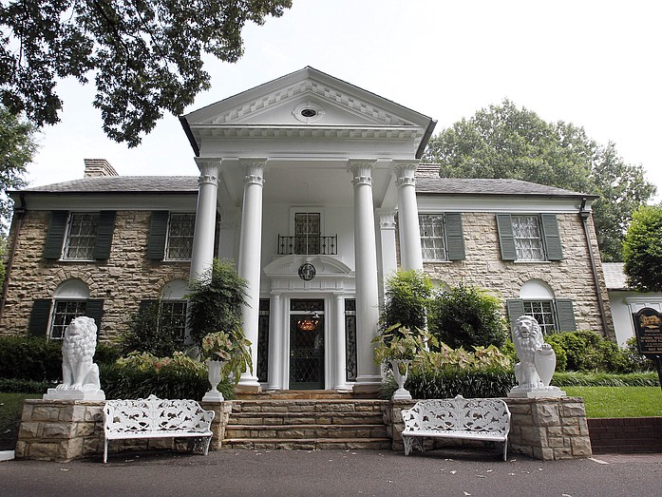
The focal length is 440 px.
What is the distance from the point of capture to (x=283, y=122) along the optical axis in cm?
1087

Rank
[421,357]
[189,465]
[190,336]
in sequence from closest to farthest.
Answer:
[189,465]
[421,357]
[190,336]

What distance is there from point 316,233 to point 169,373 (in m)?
6.55

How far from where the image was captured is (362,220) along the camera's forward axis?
9.92 metres

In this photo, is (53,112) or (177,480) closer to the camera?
(177,480)

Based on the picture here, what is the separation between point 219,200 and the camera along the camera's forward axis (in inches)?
496

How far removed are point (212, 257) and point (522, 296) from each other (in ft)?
30.7

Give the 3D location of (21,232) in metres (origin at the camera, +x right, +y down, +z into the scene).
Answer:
(-9.53, -0.50, 13.11)

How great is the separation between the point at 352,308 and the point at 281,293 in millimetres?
2060

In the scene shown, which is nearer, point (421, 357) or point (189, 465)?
point (189, 465)

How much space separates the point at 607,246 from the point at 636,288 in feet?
42.4

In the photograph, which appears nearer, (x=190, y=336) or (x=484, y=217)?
(x=190, y=336)

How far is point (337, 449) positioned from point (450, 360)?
2674 mm

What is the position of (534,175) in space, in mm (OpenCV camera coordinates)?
(11906, -4295, 25918)

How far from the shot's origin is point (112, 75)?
262 inches

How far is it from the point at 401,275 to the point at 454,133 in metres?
24.4

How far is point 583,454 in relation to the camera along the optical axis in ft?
18.3

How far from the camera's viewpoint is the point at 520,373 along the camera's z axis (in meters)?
6.24

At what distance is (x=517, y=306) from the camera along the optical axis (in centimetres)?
1317

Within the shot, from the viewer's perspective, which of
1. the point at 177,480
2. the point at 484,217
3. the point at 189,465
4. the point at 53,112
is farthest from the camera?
the point at 484,217

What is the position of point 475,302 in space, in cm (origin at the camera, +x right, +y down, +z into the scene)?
(313, 118, 955)

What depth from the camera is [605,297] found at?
13.6 meters

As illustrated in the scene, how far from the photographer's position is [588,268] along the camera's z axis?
13.8 meters
